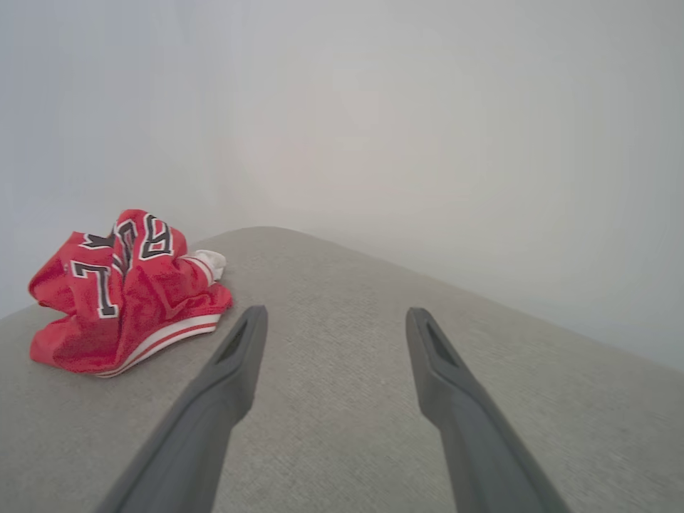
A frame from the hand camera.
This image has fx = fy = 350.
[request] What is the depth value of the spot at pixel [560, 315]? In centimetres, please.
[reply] ~48.4 centimetres.
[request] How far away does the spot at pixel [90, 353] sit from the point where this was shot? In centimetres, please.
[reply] ~27.6 centimetres.
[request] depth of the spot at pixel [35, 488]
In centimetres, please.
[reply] ~21.9 centimetres.
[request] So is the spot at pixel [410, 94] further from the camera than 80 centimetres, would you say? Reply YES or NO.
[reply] NO.
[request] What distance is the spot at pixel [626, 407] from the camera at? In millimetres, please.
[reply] ~229 millimetres.
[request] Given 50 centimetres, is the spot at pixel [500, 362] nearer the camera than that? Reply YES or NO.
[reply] YES.
